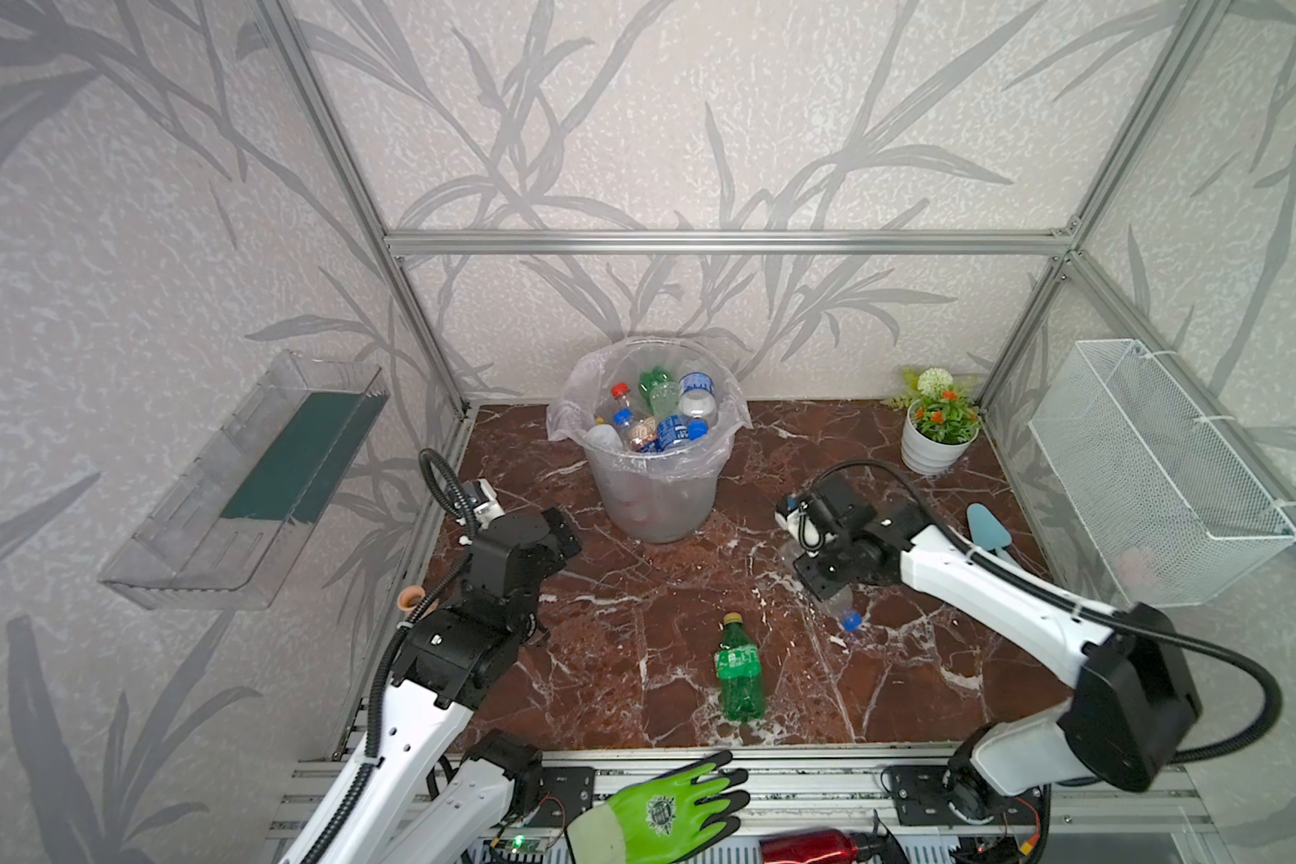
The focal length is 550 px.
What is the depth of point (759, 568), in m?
0.977
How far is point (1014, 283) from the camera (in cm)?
105.0
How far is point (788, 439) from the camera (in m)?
1.164
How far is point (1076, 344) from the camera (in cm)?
80.4
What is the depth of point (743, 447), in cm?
115.5
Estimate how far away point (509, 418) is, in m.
1.216
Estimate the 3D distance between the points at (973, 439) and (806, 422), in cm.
32.9
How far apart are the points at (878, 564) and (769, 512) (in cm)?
46.4
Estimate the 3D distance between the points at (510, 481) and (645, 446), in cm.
37.8
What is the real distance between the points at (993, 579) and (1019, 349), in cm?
79.6
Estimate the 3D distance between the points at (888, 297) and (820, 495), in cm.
57.8
